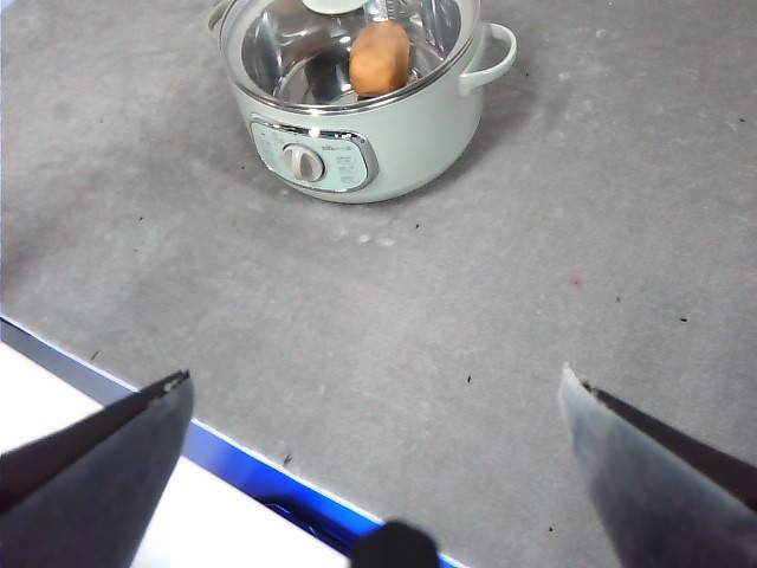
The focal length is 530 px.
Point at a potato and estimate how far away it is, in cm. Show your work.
Location: (379, 57)
Endpoints: (350, 59), (408, 59)
Size in pixels = 408 - 350 = 58 px
Actual size ~ 5.7 cm
Distance from the camera = focal length * actual size / size in pixels = 530 * 5.7 / 58 = 52.1 cm
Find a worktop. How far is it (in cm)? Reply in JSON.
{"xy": [497, 297], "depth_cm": 47.8}
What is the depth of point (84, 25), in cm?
76.6
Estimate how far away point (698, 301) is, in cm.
45.3
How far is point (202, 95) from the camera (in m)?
0.661
